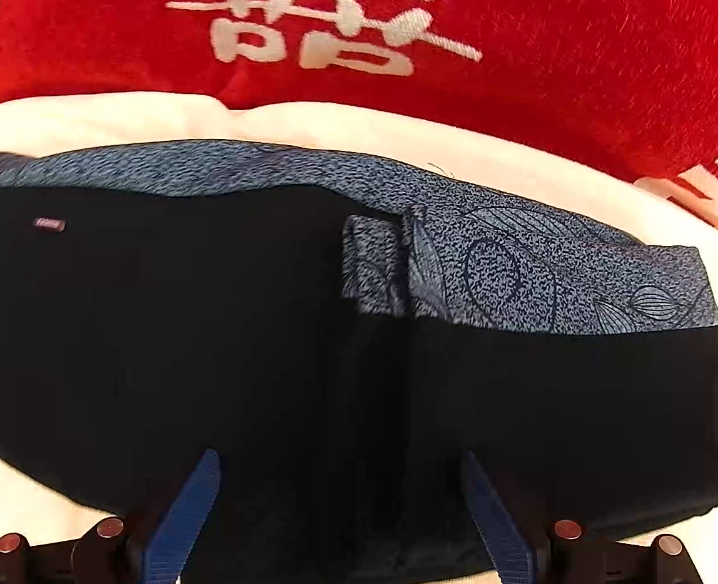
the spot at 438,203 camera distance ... 7.0 in
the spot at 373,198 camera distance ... 7.3 in
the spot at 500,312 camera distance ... 6.0 in
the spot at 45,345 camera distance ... 5.6 in
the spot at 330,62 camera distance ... 8.3 in
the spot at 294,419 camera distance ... 5.2 in
